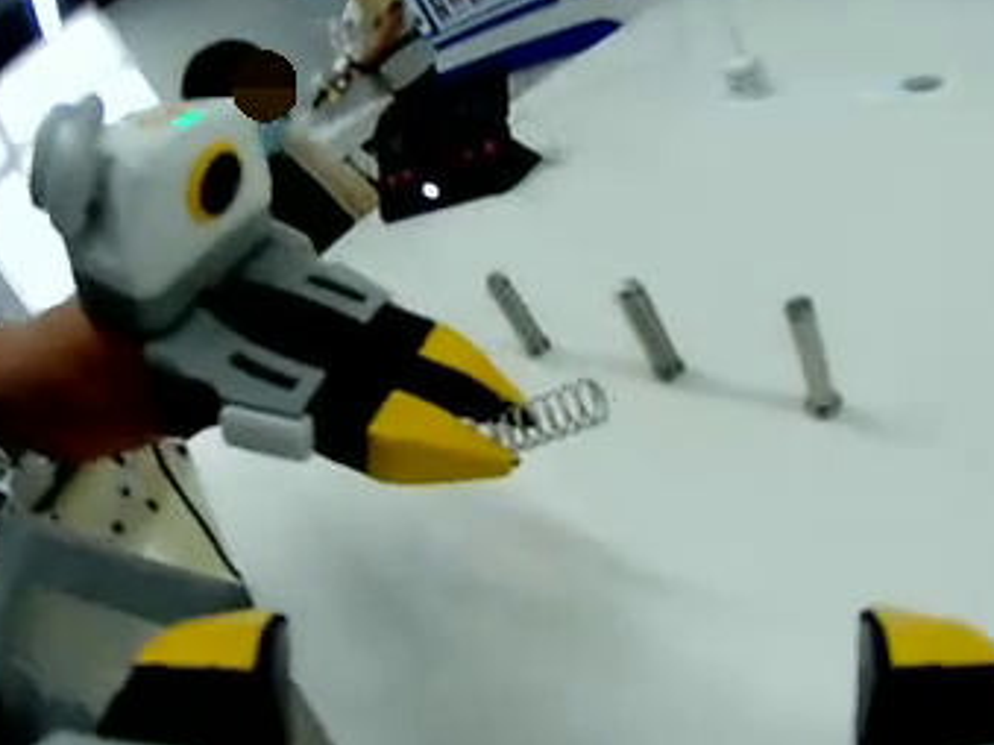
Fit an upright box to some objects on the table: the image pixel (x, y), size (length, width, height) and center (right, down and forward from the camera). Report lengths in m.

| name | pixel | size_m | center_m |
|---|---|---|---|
| metal bolt | [822, 397] | [0.013, 0.012, 0.055] | [0.123, -0.001, 0.218] |

